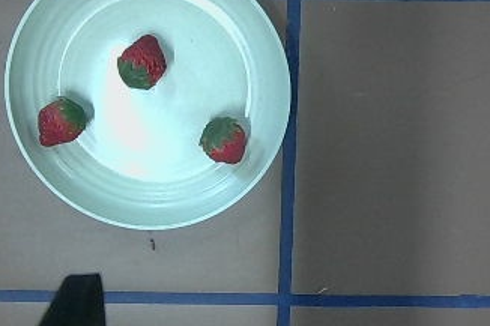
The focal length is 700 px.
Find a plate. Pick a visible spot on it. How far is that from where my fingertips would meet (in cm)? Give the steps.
Where the fingertips would meet: at (313, 290), depth ≈ 15.9 cm
Plate: at (63, 184), depth ≈ 50.0 cm
Ahead = object depth − fingertip depth = 50.0 − 15.9 = 34.1 cm
Right of the fingertips ≈ -15.3 cm
Down from the fingertips ≈ 0.7 cm
Distance = √(ahead² + right² + down²) = √(34.1² + (-15.3)² + 0.7²) = 37.4 cm
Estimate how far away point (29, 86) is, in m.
0.493
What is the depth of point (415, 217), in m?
0.530
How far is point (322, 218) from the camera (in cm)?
52.9
